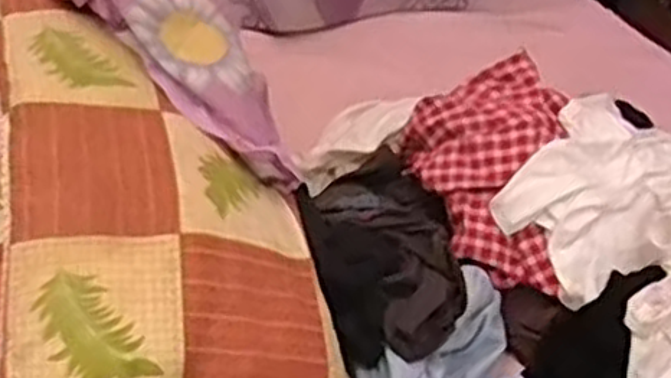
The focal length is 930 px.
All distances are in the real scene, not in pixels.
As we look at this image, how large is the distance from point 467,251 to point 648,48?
0.662m

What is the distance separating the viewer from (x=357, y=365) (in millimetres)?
941

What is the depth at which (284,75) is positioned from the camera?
146.2 cm

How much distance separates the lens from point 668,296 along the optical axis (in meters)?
1.001

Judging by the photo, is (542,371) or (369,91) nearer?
(542,371)

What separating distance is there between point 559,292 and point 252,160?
38.0cm

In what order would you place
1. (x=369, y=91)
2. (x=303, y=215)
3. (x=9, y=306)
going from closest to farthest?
(x=9, y=306)
(x=303, y=215)
(x=369, y=91)

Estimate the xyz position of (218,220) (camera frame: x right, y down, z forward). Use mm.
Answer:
(-109, 29, 864)

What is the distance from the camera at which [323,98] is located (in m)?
1.481

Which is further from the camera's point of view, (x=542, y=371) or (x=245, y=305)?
(x=542, y=371)

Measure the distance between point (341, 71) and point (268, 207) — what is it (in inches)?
23.45

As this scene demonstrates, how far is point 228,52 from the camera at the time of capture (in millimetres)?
992

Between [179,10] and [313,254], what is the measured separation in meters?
0.295

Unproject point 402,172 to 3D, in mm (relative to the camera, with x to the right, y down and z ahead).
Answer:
(85, -20, 1181)

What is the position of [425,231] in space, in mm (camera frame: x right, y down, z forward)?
(101, 48, 1038)

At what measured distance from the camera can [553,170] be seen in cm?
108.2

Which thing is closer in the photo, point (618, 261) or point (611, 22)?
point (618, 261)

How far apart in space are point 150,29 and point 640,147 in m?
0.581

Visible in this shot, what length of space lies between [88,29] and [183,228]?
297mm

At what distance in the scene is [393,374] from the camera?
0.939 m

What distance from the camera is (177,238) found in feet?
2.723

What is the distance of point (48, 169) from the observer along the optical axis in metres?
0.845

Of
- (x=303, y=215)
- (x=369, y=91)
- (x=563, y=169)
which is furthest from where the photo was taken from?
(x=369, y=91)
